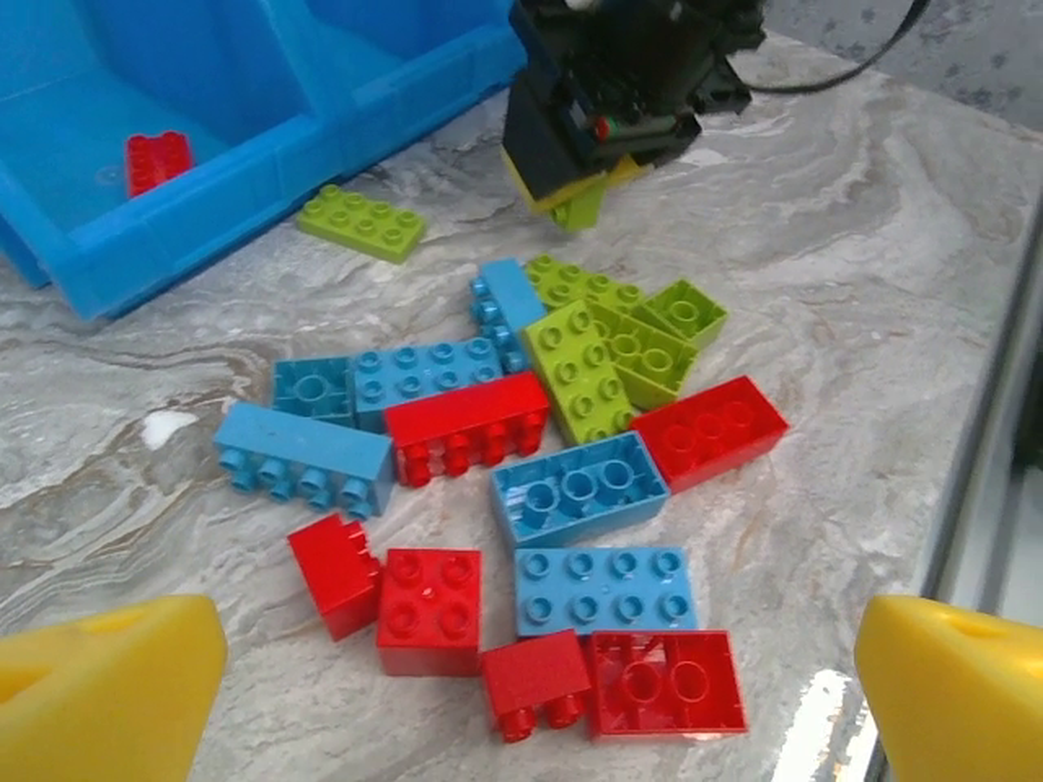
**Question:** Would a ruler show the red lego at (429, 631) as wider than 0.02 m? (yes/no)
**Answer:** Yes.

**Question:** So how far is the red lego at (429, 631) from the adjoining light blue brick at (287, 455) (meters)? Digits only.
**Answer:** 0.086

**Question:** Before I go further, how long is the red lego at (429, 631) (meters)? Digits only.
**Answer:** 0.043

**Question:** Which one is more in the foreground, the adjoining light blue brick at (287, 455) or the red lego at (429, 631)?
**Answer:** red lego

